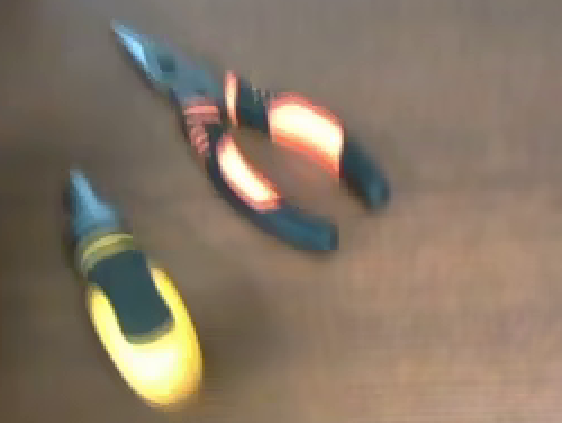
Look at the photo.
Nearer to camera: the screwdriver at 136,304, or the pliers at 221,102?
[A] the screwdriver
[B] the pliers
A

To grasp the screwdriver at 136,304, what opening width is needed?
2.8 cm

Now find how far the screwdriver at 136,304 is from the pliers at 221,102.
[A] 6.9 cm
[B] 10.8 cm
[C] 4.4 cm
B

